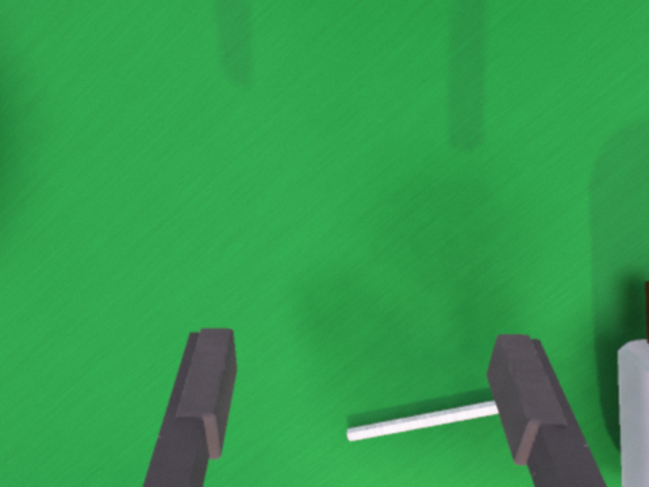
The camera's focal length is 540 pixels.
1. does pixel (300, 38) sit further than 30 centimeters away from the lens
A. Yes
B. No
B
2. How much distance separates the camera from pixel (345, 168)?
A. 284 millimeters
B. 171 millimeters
B
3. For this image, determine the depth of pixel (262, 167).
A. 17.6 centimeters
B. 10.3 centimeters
A
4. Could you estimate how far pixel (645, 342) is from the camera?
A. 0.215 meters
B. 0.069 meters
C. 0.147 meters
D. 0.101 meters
C
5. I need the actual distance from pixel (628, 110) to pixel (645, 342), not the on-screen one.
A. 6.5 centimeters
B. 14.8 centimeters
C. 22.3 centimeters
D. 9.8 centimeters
A
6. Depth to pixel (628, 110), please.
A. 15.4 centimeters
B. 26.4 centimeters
A
